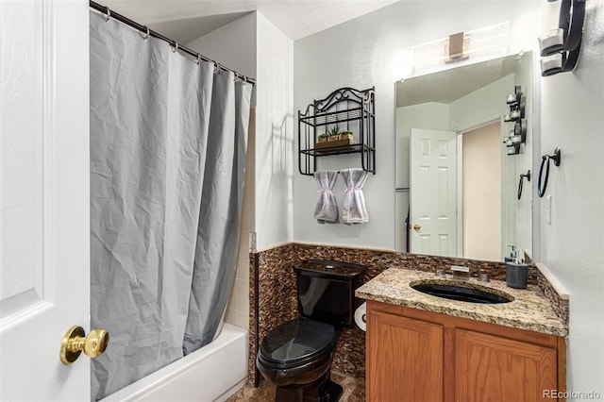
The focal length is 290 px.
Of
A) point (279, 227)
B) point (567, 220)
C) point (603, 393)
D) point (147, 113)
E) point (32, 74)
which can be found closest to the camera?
point (32, 74)

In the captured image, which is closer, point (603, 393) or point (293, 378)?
point (603, 393)

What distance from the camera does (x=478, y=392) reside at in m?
1.16

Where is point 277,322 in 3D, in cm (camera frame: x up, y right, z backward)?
(-90, -18, -212)

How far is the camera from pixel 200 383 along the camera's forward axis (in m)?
1.62

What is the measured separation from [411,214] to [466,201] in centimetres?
32

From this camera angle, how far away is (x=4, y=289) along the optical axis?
43cm

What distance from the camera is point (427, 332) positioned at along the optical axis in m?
1.27

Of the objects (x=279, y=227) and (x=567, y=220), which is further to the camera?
(x=279, y=227)

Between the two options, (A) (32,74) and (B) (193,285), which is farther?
(B) (193,285)

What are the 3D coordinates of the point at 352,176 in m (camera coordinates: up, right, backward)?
(0.17, 0.35, -1.99)

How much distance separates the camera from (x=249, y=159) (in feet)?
6.61

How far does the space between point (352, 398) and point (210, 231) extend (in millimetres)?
1370

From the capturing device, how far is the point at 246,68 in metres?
2.03

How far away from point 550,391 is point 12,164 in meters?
1.65

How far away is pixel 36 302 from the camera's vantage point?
1.57 feet

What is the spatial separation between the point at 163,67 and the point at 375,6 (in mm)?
1448

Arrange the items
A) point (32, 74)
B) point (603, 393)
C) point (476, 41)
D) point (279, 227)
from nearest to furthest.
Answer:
1. point (32, 74)
2. point (603, 393)
3. point (476, 41)
4. point (279, 227)

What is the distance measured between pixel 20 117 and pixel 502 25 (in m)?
2.10

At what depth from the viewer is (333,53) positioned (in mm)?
2152

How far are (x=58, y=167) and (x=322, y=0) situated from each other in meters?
1.92

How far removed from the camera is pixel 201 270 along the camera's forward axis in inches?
68.0

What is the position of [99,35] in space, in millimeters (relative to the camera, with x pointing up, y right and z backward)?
(696, -851, -1201)
